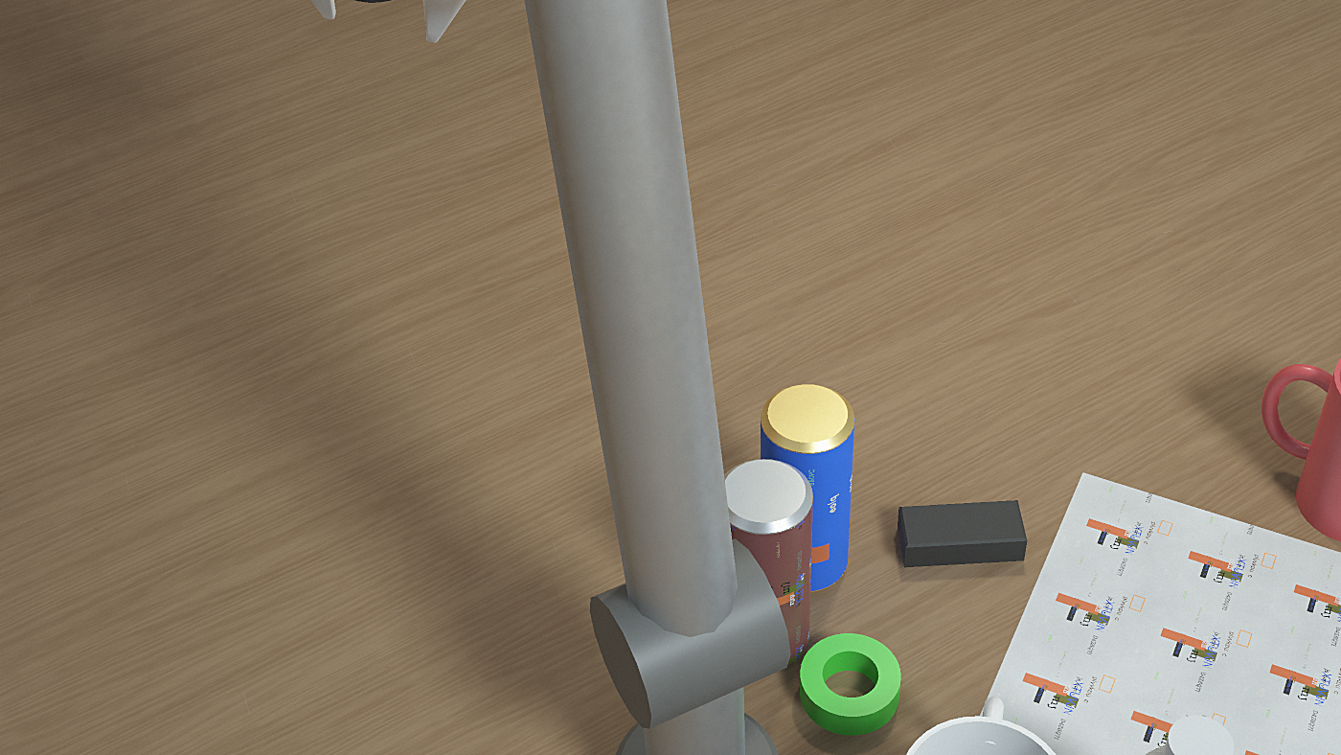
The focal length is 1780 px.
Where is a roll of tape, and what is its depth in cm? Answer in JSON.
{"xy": [843, 708], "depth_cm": 100.0}
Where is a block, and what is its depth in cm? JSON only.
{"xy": [962, 534], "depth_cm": 108.0}
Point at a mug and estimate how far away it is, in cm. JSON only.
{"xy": [1317, 456], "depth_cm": 107.5}
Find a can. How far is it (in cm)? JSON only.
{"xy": [825, 460], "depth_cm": 99.3}
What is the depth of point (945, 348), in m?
1.224
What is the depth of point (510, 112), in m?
1.432
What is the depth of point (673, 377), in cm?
74.8
